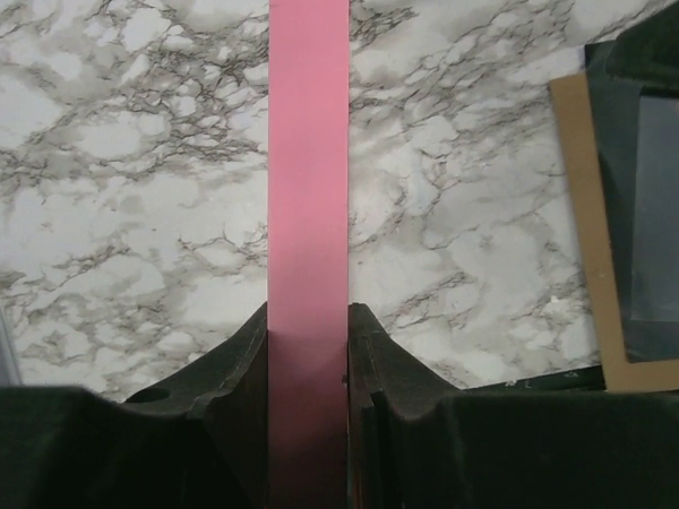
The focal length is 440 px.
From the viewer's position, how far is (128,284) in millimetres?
502

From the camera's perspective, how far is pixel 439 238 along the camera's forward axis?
44.5cm

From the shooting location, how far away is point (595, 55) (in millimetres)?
407

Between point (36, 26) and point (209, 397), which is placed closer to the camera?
point (209, 397)

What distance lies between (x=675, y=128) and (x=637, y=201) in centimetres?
7.2

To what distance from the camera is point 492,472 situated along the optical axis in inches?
1.17

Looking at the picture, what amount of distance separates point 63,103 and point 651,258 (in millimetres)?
634

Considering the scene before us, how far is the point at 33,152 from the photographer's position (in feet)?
1.676

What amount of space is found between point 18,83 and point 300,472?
594mm

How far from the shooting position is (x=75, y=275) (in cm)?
51.2

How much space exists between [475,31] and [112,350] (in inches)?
20.51

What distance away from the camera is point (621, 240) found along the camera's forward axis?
40.8 centimetres

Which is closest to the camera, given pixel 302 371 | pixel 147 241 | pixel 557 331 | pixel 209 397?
pixel 209 397

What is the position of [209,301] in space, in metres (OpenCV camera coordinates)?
(-0.143, 0.052, 0.488)

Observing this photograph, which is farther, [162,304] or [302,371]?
[162,304]

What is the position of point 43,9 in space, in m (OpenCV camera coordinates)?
(-0.336, -0.278, 0.498)

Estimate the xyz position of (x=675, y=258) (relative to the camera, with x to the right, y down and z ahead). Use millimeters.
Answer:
(306, 4, 401)

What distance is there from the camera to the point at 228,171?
0.475m

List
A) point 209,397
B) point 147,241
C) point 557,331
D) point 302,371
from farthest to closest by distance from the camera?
point 147,241
point 557,331
point 302,371
point 209,397

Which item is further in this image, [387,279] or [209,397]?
[387,279]

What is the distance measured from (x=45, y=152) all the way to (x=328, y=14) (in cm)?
52.4

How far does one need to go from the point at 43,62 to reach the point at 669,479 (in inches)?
25.19

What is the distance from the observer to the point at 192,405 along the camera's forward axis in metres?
0.066
